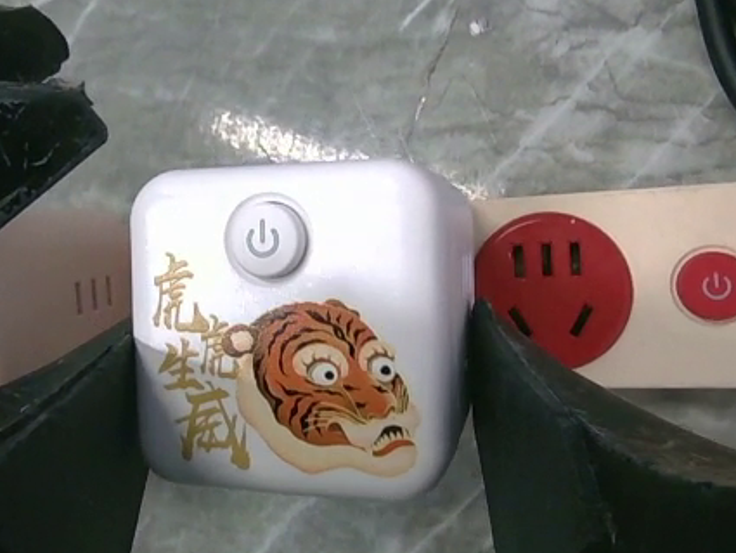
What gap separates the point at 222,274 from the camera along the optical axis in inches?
4.81

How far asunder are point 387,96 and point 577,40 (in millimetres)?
57

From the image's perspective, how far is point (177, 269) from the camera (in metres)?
0.122

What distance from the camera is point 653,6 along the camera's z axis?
0.190 metres

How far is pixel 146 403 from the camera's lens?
0.121 metres

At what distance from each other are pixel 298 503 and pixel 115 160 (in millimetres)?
127

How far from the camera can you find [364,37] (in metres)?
0.209

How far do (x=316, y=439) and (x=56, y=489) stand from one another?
4.0cm

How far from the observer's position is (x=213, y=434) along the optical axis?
117mm

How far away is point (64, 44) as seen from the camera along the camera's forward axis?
14.7cm

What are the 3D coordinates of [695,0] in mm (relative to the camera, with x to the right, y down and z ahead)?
(90, -76, 187)

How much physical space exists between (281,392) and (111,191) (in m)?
0.140

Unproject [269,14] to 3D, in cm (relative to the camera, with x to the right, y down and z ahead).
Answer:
(-3.2, -8.5, 21.7)

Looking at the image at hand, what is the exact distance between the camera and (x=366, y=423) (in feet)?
0.370

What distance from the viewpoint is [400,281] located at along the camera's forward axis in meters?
0.117

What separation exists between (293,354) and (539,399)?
0.137 feet

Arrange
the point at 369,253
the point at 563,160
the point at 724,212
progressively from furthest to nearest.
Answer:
the point at 563,160, the point at 724,212, the point at 369,253

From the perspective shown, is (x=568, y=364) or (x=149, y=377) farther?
(x=568, y=364)

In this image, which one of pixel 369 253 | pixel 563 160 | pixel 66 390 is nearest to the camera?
pixel 66 390

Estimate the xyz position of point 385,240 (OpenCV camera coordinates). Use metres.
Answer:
(0.003, -0.006, 0.118)

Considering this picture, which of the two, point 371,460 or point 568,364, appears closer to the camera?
point 371,460

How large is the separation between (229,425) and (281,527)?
10.0cm

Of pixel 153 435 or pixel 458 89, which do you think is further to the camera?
pixel 458 89
